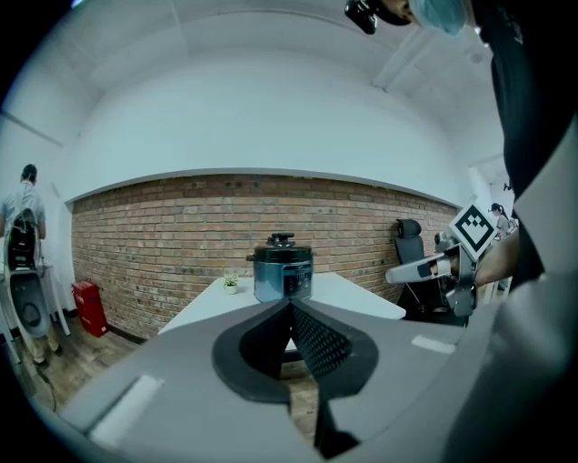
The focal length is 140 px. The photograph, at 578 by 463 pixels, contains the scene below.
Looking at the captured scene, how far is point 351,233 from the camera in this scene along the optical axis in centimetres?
99.1

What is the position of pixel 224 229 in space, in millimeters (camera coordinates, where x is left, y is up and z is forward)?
(424, 12, 845)

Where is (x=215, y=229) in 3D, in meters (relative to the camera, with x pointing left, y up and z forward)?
(0.479, 0.012, 0.835)

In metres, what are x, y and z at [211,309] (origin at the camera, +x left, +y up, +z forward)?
(0.292, -0.295, 0.434)

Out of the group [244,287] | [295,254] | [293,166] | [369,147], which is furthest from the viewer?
[369,147]

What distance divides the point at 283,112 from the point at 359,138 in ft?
2.015

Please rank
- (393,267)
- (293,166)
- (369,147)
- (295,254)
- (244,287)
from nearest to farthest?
1. (295,254)
2. (244,287)
3. (293,166)
4. (369,147)
5. (393,267)

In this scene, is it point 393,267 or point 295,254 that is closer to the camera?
point 295,254

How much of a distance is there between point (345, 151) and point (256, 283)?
1.003 meters

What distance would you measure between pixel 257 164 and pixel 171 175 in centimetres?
59.9

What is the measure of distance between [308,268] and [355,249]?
2.246 feet

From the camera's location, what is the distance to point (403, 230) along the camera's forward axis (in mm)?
903

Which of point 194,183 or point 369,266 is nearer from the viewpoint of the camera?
point 194,183

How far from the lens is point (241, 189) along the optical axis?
0.872 meters

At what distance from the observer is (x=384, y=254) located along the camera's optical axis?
3.418ft

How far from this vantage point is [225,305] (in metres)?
0.480

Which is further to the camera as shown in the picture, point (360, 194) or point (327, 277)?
point (360, 194)

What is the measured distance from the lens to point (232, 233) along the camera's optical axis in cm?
85.3

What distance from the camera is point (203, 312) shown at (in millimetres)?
405

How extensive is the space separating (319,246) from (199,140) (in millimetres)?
1087

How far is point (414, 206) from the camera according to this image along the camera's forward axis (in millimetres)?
1141

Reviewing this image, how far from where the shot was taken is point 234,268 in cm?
84.6

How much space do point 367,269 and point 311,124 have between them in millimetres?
1194
